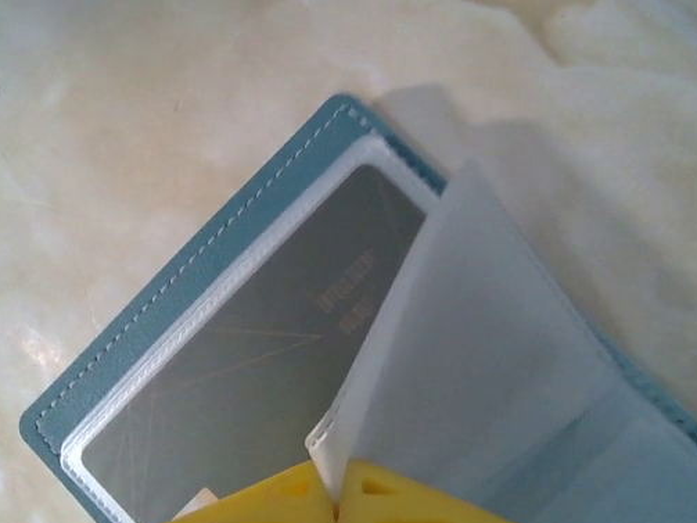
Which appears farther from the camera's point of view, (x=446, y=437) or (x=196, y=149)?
(x=196, y=149)

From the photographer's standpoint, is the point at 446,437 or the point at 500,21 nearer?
the point at 446,437

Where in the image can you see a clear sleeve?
(480, 361)

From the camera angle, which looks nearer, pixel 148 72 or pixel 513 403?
pixel 513 403

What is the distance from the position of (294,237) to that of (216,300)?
0.021m

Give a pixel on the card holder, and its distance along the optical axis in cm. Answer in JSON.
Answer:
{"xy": [184, 285], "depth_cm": 11.7}

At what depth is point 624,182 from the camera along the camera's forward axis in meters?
0.120

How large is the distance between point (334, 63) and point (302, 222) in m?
0.039

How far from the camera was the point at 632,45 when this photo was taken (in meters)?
0.123

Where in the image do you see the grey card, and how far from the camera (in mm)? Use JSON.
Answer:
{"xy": [247, 361], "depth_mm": 111}

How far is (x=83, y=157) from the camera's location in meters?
0.126

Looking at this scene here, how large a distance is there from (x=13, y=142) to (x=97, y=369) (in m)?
0.059

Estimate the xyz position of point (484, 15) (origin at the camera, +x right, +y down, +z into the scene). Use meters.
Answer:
(0.030, -0.055, 0.125)

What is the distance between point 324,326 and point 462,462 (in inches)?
1.49

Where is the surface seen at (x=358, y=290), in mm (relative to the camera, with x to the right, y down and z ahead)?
(2, 6, 113)

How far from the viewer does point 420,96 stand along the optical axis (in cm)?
12.4

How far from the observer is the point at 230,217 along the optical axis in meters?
0.119

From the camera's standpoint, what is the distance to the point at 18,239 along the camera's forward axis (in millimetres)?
125

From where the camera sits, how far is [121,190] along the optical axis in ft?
0.410

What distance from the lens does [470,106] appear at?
0.404ft
